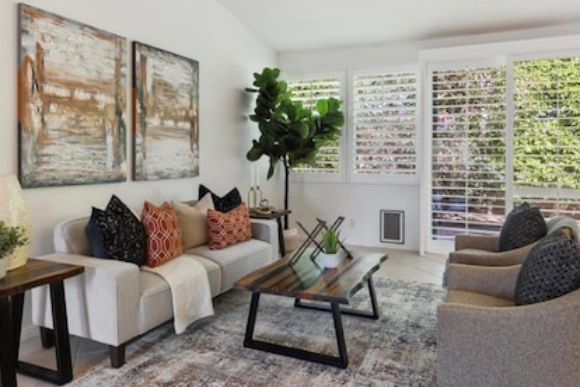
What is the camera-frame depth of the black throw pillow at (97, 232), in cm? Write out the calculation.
Edges: (94, 207), (97, 258)
Physical size across the view ≈ 34.3 cm
Size in pixels = √((97 - 94)² + (258 - 207)²) = 51 px
Focal length ≈ 440 px
Distance = focal length · physical size / size in pixels = 440 · 34.3 / 51 = 295.9 cm
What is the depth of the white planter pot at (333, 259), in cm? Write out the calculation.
Edges: (316, 259), (345, 259)
Physical size across the view ≈ 21.6 cm
Size in pixels = 345 - 316 = 29 px
Distance = focal length · physical size / size in pixels = 440 · 21.6 / 29 = 327.7 cm
